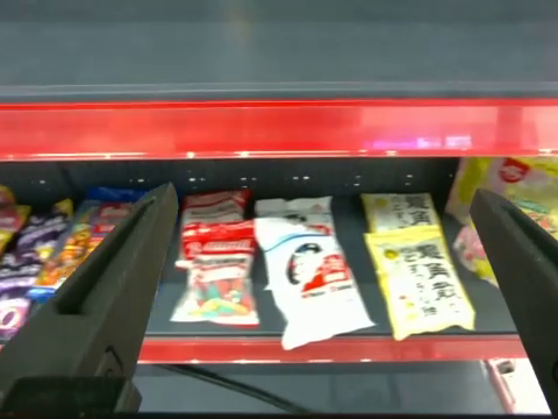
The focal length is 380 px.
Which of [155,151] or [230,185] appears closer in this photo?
[155,151]

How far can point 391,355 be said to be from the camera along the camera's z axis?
543mm

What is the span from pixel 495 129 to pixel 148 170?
0.573 meters

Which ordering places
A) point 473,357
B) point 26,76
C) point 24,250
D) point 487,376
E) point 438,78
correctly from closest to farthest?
point 438,78 < point 26,76 < point 473,357 < point 24,250 < point 487,376

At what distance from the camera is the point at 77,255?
2.001ft

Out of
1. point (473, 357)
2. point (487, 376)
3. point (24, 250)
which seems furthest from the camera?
point (487, 376)

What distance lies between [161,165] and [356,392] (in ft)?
2.059

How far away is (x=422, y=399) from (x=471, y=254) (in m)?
0.408

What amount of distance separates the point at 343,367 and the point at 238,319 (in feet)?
1.406

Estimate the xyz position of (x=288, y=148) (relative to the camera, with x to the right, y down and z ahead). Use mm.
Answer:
(8, -40, 259)

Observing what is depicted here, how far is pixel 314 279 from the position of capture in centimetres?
55.4

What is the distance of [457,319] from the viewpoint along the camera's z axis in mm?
530

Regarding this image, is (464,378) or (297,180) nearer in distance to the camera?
(297,180)

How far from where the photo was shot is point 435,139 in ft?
0.826

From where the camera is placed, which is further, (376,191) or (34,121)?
(376,191)

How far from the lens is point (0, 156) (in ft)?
0.899

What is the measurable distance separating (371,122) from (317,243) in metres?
0.337

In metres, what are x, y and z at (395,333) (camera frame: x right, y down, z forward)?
(0.167, 0.176, 0.529)

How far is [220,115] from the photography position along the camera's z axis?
25.4 cm

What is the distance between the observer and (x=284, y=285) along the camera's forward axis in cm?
56.5

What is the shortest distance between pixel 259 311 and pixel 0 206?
0.539 m

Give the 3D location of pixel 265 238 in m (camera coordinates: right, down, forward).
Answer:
(-0.018, 0.044, 0.575)

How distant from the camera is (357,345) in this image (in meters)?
0.534
